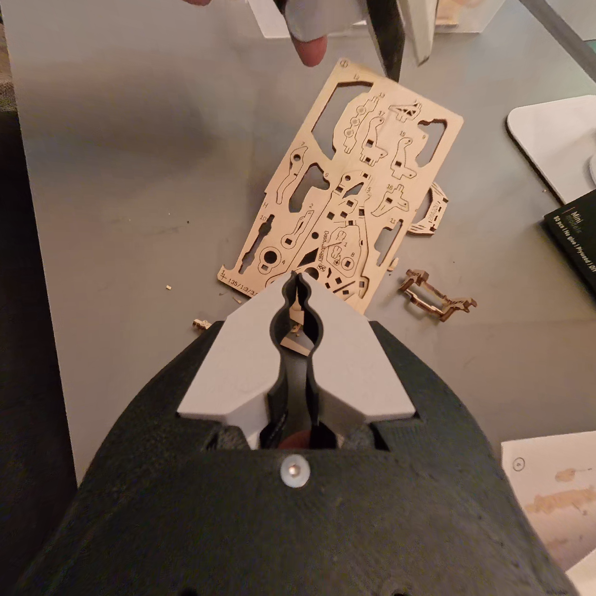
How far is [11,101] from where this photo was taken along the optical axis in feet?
3.039

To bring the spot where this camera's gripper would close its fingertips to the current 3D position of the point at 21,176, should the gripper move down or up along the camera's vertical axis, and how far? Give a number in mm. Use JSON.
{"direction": "up", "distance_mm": 63}

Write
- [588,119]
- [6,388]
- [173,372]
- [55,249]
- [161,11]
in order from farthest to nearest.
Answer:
[588,119] > [161,11] > [55,249] > [6,388] > [173,372]

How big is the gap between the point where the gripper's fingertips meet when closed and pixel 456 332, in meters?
0.116

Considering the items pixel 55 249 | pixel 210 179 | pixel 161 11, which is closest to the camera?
pixel 55 249

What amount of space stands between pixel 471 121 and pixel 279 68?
188 millimetres

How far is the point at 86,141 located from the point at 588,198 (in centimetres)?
35.9

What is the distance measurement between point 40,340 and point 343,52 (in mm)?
337

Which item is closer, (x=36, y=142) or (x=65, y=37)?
(x=36, y=142)

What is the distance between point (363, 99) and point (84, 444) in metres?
0.243

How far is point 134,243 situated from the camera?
0.155 metres

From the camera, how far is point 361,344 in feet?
0.279

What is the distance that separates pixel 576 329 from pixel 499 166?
0.151 m

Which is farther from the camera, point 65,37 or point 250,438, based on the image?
point 65,37

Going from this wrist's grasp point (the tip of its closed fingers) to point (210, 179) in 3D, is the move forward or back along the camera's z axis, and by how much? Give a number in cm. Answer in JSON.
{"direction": "forward", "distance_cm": 2.6}

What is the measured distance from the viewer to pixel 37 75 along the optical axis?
0.182 m

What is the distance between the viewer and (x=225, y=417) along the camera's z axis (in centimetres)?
6.3

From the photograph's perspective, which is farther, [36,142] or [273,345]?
[36,142]

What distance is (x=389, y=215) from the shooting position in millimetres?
149

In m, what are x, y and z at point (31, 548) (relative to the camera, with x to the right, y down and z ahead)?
(-0.114, 0.107, 0.107)

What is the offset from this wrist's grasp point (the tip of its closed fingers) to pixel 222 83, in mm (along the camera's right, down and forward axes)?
(-63, -163, 55)

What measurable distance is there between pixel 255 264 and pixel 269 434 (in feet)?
0.319

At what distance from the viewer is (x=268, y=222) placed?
0.168m

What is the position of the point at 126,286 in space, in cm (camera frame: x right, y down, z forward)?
(-10.1, -0.6, 14.7)

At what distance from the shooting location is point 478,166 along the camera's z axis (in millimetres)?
224

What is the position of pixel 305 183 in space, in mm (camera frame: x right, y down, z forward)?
(6, -85, 187)

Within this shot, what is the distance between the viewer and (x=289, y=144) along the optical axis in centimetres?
19.8
